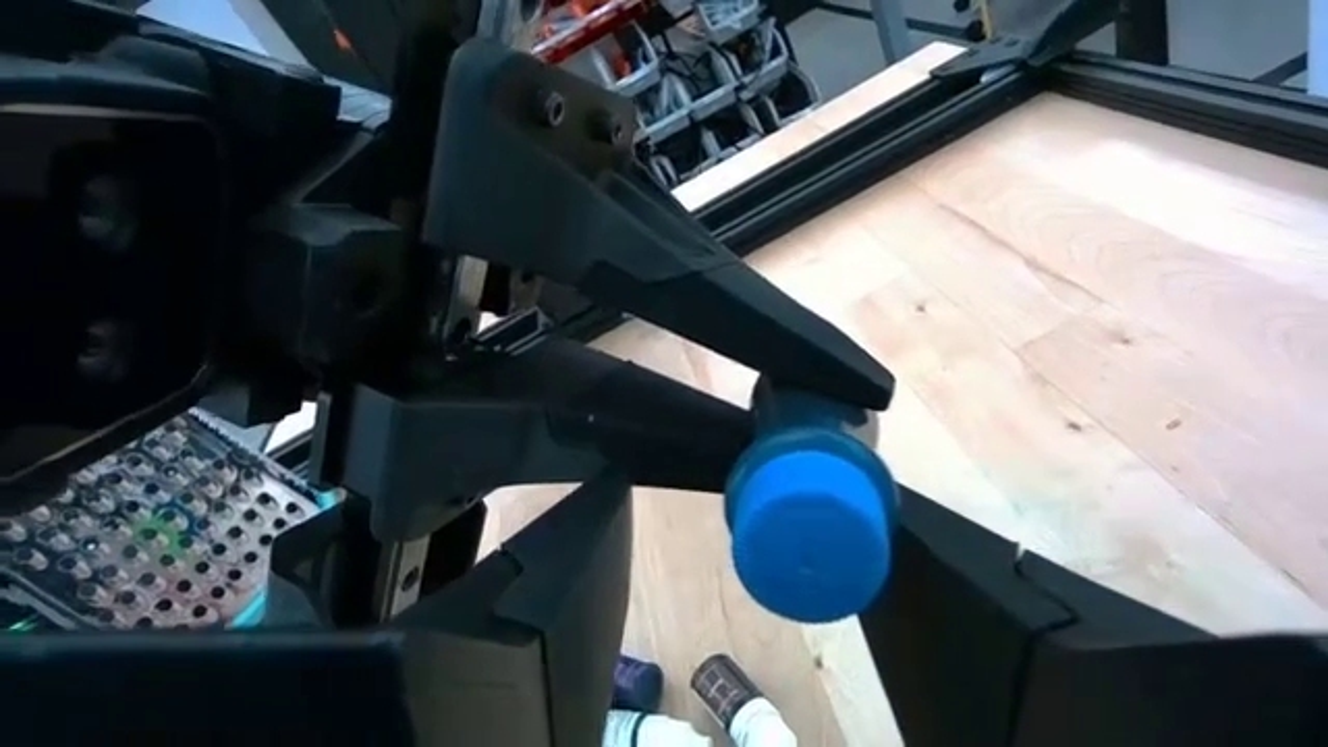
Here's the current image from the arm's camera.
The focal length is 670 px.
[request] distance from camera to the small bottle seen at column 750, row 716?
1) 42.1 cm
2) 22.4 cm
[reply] 2
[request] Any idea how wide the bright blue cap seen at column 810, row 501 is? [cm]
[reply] 1.6 cm
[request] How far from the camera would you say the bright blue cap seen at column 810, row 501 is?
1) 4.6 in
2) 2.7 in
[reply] 2
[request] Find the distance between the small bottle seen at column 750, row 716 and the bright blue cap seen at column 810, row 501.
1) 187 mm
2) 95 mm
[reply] 1
